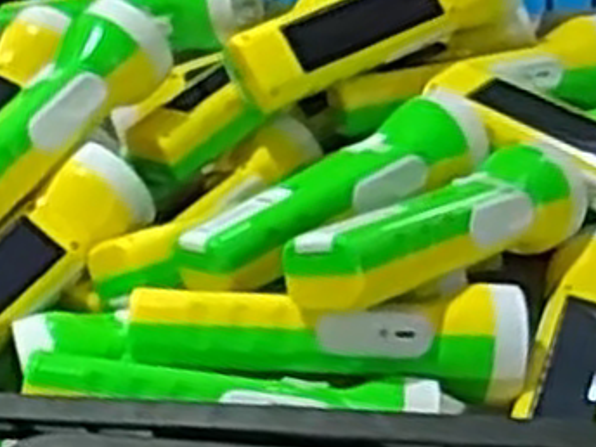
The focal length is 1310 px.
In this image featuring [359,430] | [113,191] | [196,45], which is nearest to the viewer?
[359,430]

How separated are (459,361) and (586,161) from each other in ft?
0.46

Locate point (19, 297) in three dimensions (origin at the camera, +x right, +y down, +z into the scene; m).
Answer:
(-0.127, 0.034, 0.604)

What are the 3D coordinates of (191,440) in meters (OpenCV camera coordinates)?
(-0.039, 0.079, 0.478)

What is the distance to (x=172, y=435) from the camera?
48.3cm

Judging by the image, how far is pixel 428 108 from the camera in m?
0.65

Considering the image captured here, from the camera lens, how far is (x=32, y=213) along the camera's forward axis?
0.61 meters

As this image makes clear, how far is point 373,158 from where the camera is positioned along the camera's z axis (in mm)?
630

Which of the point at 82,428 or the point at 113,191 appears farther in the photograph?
the point at 113,191

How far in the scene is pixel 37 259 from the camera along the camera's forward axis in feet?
2.00

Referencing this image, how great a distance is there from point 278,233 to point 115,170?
100 millimetres

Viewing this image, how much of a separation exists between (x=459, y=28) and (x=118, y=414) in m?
0.34

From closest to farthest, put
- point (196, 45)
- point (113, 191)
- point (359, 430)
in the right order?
point (359, 430) < point (113, 191) < point (196, 45)

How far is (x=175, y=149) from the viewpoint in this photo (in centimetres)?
67.6

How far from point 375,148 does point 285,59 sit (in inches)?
2.76

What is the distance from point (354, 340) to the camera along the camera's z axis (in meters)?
0.55

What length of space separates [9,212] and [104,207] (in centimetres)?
4.4

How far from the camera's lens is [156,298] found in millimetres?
540

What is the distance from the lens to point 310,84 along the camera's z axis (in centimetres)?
67.1

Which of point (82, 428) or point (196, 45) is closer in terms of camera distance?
point (82, 428)

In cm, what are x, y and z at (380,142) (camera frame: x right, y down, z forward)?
(4.0, -3.9, 63.6)

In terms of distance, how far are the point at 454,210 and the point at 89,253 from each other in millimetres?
173

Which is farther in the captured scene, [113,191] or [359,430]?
[113,191]
